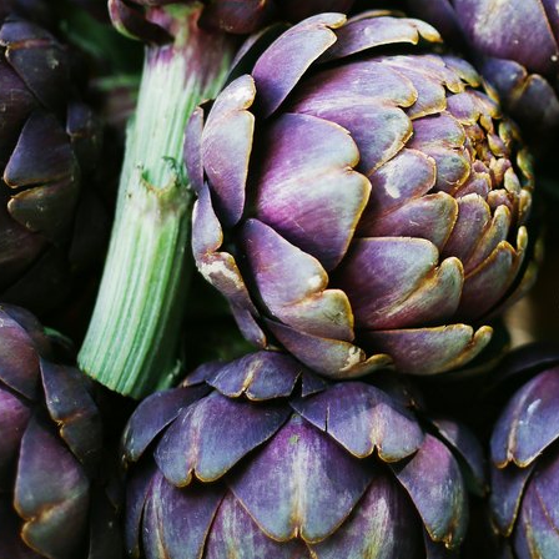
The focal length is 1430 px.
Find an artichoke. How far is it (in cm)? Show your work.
Location: (361, 196)
Opposite edges: (276, 31), (446, 368)
Size in the image = √((446 - 276)² + (368 - 31)²) = 377 px
Actual size ≈ 9.1 cm
Distance = focal length · actual size / size in the image = 1430 · 9.1 / 377 = 34.5 cm
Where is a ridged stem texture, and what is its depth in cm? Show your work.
Location: (154, 216)
Opposite edges: (120, 392), (191, 14)
Size in the image = √((191 - 120)² + (392 - 14)²) = 385 px
Actual size ≈ 10.1 cm
Distance = focal length · actual size / size in the image = 1430 · 10.1 / 385 = 37.5 cm
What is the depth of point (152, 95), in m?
0.382
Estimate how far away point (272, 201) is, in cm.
34.3
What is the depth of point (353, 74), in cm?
35.5
